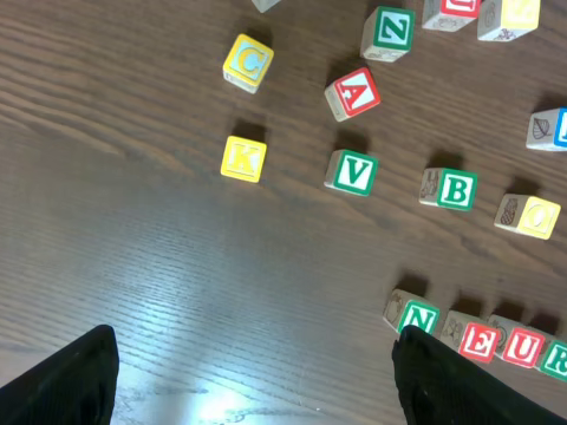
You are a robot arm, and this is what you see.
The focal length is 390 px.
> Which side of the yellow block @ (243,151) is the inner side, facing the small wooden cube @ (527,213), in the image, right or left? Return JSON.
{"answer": "right"}
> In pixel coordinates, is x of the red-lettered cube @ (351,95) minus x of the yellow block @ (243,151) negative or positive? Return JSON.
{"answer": "positive"}
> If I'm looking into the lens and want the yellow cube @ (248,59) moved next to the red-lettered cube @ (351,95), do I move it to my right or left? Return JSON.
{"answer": "left"}
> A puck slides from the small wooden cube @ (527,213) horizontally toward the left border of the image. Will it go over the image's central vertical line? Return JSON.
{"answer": "yes"}
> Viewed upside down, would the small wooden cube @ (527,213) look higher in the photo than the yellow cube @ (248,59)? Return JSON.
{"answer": "yes"}
